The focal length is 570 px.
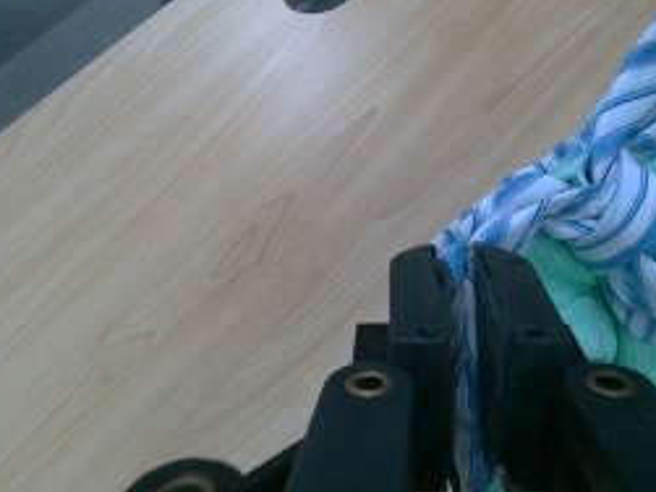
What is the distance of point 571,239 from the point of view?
0.326ft

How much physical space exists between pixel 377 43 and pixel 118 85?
165mm

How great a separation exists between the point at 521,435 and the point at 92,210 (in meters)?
0.303

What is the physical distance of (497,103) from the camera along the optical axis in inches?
12.23

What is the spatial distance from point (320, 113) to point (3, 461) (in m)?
0.231

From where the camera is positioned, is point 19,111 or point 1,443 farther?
point 19,111

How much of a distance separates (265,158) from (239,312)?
0.093m

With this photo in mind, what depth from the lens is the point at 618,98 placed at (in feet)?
0.366

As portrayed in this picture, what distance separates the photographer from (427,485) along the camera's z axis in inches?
3.00

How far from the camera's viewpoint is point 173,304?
0.949ft

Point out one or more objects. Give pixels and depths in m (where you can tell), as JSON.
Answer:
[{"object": "knot", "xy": [594, 205], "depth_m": 0.095}, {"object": "tie", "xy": [469, 341]}]

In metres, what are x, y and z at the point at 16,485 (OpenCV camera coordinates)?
(-0.134, 0.104, 0.260)

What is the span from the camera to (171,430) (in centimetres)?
25.8

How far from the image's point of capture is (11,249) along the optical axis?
328mm

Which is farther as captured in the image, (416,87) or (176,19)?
(176,19)

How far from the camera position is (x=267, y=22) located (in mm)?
382

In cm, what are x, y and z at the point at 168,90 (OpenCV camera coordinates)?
(-9.7, -9.6, 36.7)

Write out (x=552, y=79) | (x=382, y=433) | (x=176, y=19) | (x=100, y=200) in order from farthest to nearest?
1. (x=176, y=19)
2. (x=100, y=200)
3. (x=552, y=79)
4. (x=382, y=433)
